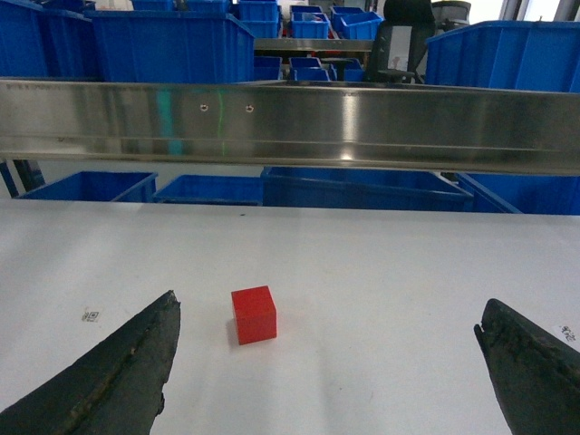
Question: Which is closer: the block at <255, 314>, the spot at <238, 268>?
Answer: block at <255, 314>

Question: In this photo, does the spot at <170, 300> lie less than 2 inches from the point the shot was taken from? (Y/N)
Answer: N

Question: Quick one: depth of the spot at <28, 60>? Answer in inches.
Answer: 31.8

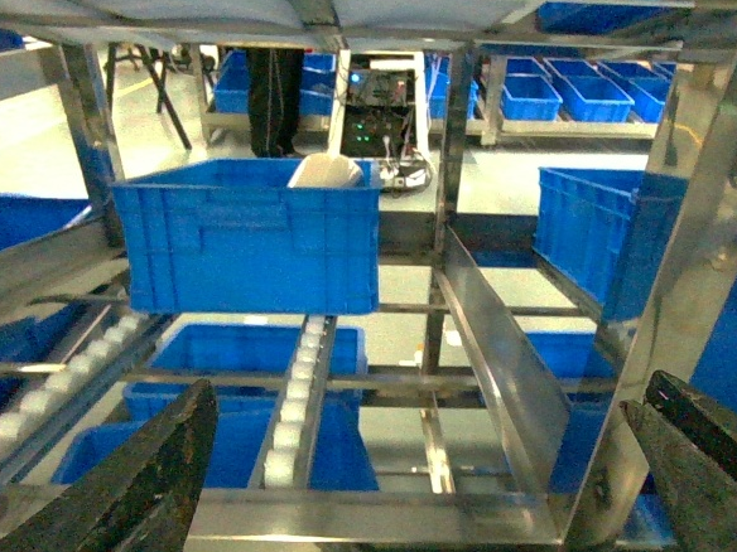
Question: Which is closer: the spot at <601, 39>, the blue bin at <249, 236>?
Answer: blue bin at <249, 236>

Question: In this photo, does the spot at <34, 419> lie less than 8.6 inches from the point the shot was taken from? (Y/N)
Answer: N

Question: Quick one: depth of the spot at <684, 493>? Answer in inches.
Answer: 3.4

